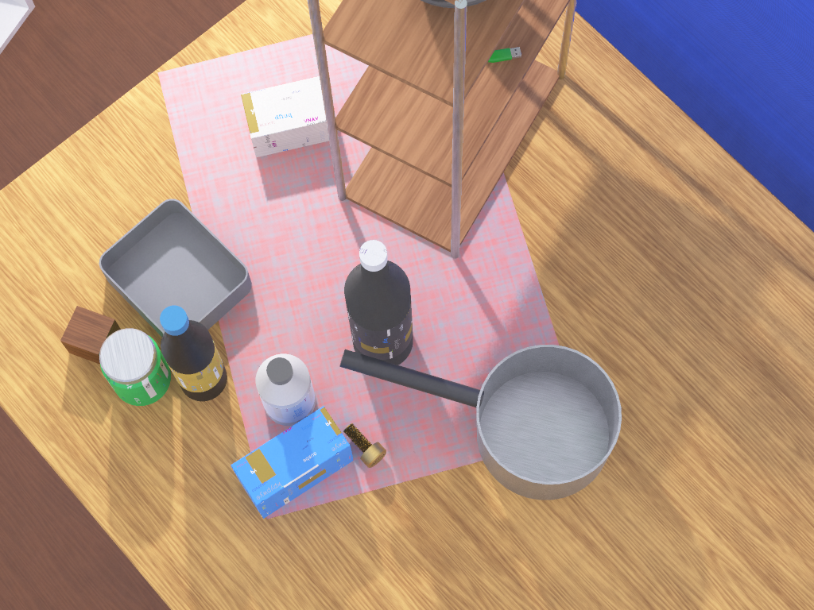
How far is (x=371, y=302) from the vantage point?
174.1cm

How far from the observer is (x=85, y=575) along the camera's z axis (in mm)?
2798

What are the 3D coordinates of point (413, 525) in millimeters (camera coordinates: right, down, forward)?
(8, 266, 1873)

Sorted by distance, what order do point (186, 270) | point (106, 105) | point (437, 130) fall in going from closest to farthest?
point (437, 130), point (186, 270), point (106, 105)

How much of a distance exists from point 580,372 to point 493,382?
10.9cm

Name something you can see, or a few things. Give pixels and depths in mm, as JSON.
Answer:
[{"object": "bolt", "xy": [366, 446], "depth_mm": 1884}, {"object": "block", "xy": [87, 333], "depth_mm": 1911}]

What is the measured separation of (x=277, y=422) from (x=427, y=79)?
1.709 ft

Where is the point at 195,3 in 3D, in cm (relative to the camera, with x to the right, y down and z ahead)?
(-43.5, -62.0, 318.8)

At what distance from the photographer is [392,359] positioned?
1907mm

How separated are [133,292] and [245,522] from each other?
1.092ft

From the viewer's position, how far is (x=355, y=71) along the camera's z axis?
2079 mm

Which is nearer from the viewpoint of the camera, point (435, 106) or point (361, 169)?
point (435, 106)

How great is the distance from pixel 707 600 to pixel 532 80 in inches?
28.02

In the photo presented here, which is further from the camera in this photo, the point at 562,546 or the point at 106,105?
the point at 106,105

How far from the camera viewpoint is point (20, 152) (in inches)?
121.37

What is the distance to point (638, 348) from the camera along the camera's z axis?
194.2cm

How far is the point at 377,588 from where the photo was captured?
6.064 ft

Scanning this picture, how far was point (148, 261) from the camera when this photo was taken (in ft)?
6.531
